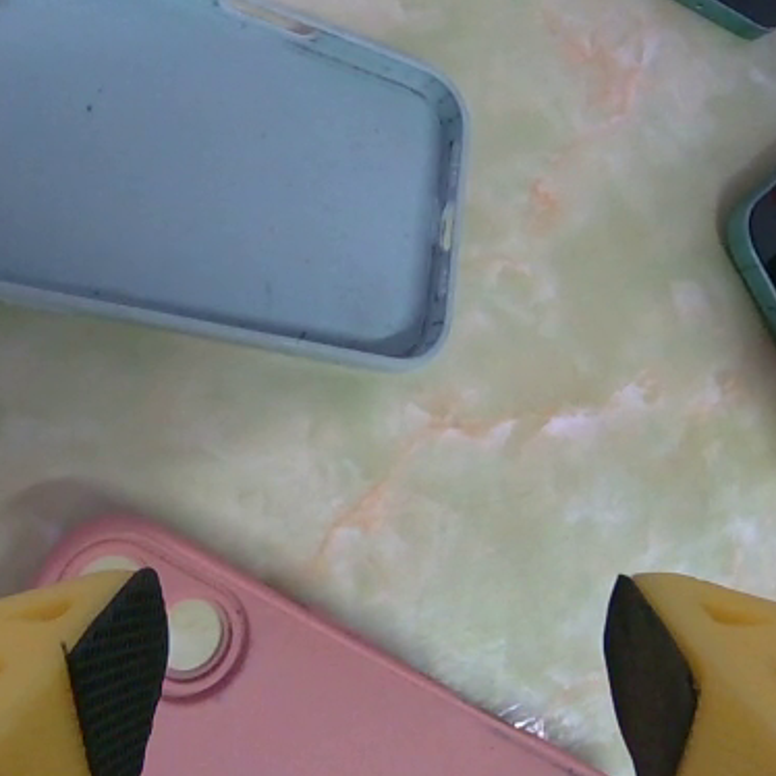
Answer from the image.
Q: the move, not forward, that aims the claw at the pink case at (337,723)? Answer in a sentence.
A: The alignment correction needed for the pink case at (337,723) in the tool frame is 1.0 centimeters to the left and 8.4 centimeters down.
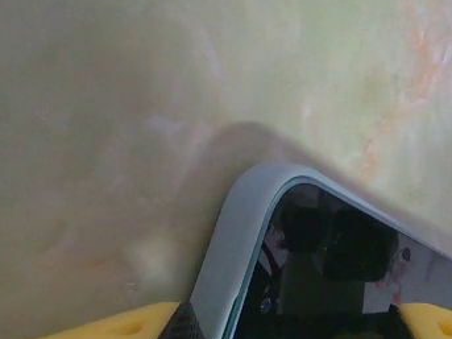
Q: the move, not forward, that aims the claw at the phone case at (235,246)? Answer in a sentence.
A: The alignment correction needed for the phone case at (235,246) in the tool frame is 1.1 centimeters to the left and 0.3 centimeters up.
